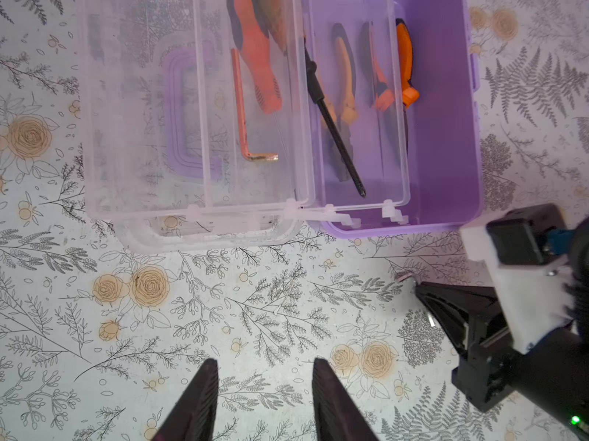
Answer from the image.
How far away along the pointing direction is the purple handle at [187, 164] from the gripper fingertips?
1) 0.206 meters
2) 0.108 meters
1
How far away along the pointing direction is the orange-handled screwdriver at [248, 20] from the gripper fingertips?
1) 0.162 meters
2) 1.470 meters
3) 0.338 meters
4) 0.705 meters
1
Left or right: where is the purple handle at [187, 164] relative to the jaws?
1) left
2) right
1
